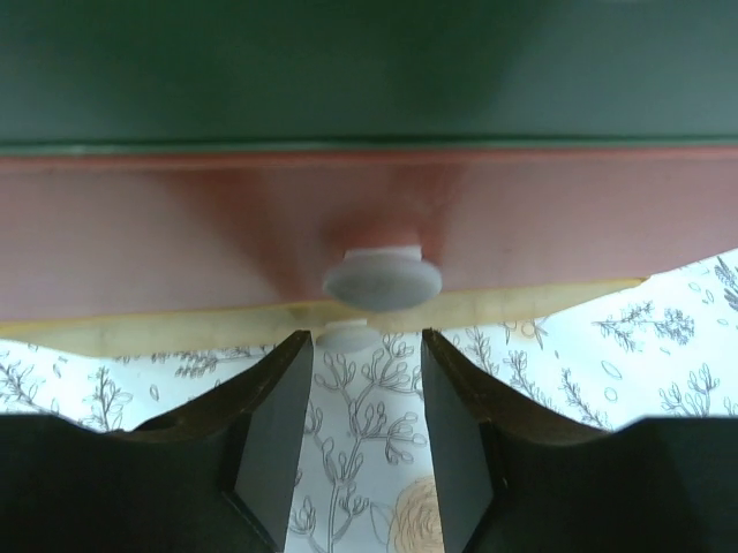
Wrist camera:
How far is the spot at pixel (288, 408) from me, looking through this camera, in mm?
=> Somewhere near 106 mm.
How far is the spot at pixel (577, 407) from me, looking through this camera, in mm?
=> Somewhere near 201 mm.
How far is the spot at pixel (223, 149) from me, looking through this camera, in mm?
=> Somewhere near 67 mm.
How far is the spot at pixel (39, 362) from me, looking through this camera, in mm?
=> Somewhere near 172 mm.
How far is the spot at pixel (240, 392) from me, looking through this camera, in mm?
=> Somewhere near 91 mm.
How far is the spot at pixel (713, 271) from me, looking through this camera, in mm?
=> Somewhere near 233 mm.
